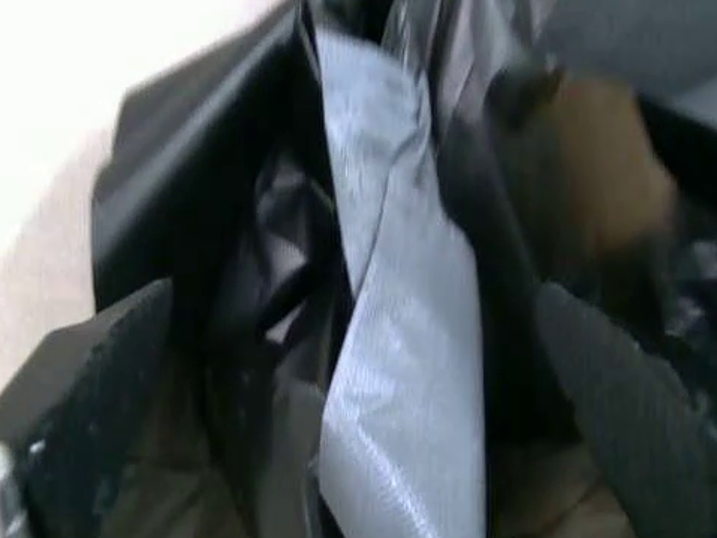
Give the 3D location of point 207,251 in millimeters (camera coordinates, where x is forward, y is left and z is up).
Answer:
(167, 53, 5)

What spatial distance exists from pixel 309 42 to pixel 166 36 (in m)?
0.09

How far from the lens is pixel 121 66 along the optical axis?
20.3 cm

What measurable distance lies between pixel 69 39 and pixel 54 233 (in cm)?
6.5

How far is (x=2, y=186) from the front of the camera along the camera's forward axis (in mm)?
196

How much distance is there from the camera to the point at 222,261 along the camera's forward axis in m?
0.17

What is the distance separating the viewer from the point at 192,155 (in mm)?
153

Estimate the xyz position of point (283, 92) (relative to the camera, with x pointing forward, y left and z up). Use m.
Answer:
(0.166, 0.026, 0.045)

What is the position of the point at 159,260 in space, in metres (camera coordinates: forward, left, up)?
(0.154, 0.065, 0.002)

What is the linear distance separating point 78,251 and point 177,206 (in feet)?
0.32

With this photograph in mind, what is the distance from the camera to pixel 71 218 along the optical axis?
21.3cm

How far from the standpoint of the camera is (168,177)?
15.0 centimetres

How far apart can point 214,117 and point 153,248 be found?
37mm

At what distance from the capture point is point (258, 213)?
6.76 inches

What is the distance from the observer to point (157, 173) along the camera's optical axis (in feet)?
0.49

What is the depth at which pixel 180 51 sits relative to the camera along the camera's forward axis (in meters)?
0.21

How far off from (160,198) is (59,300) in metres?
0.11
